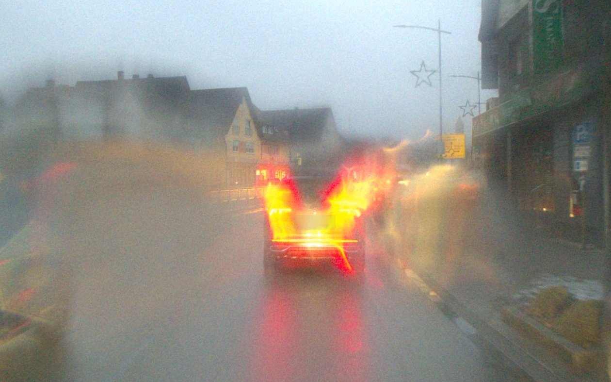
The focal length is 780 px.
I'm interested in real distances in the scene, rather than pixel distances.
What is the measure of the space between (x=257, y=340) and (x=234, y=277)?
5.17m

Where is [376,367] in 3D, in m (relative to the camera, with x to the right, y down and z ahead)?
(0.60, 1.41, 6.58)

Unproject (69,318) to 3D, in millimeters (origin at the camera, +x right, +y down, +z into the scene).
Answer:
(-2267, 1164, 7563)

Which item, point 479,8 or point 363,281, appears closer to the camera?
point 479,8

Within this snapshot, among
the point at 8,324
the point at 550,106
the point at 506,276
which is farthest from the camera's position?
the point at 506,276

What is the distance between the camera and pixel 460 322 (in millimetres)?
8809

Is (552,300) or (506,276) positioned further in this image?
(506,276)

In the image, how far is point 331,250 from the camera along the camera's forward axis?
12.9 meters

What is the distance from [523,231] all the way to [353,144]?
31.5 feet

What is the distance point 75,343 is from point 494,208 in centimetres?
2185

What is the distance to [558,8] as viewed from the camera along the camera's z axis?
7523 millimetres

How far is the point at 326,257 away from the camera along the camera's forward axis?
1289cm

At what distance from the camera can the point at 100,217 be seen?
2079 cm

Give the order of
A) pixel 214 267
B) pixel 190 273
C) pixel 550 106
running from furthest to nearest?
pixel 214 267 > pixel 190 273 > pixel 550 106

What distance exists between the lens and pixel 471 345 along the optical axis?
7.45 metres

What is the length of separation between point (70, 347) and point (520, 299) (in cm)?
579

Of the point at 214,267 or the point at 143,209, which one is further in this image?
the point at 143,209

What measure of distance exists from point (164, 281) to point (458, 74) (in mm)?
39768

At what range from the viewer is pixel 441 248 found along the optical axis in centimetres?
1820

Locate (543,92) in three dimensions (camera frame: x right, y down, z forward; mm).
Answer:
(2379, -937, 7765)

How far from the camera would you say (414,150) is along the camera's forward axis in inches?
1962

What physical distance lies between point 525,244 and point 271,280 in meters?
6.95

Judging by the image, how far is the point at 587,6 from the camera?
7.59m
